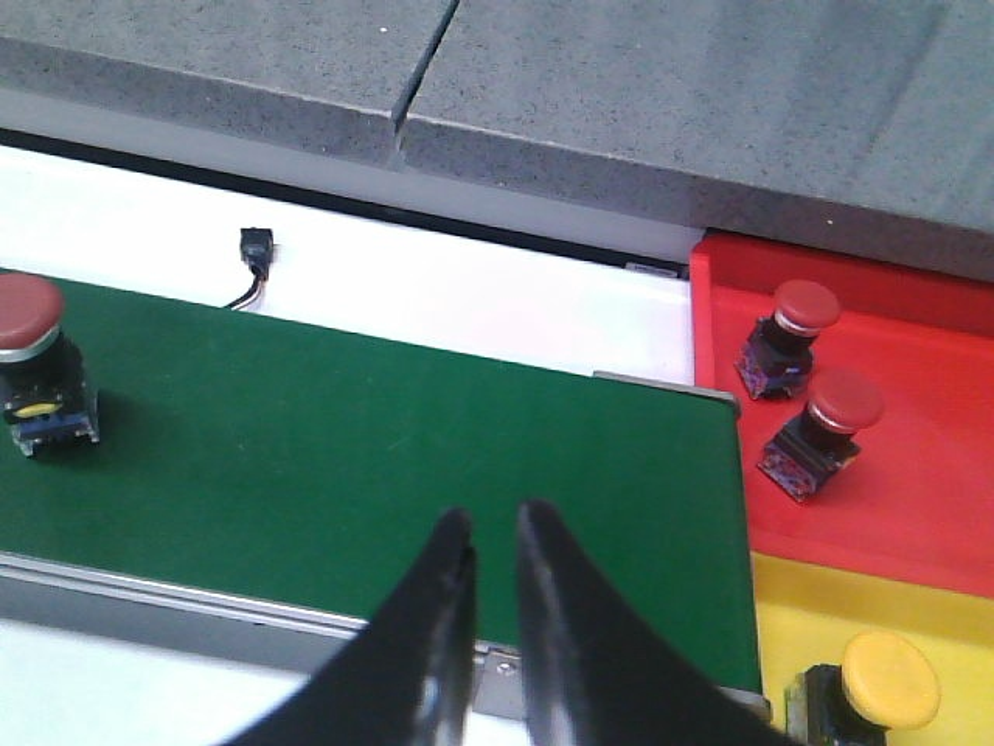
With y measured downward from the top of the image, whose center has the higher y number, the yellow button located at <889, 679> or the red button located at <33, 303>?
Answer: The yellow button
With columns numbered from the left edge, is the column shift that would bring the yellow button located at <889, 679> to the centre negative or positive?
Answer: Negative
Hit the yellow button located at <889, 679> from its left side, as seen in the image: would it move toward the picture's middle?
Answer: No
Should an alarm that triggers when the red button located at <33, 303> is right of the gripper in the camera view stay silent?
Answer: Yes
The red button located at <33, 303> sits toward which compass direction, east or west, if this photo was taken with the camera level and looking north?
Answer: West
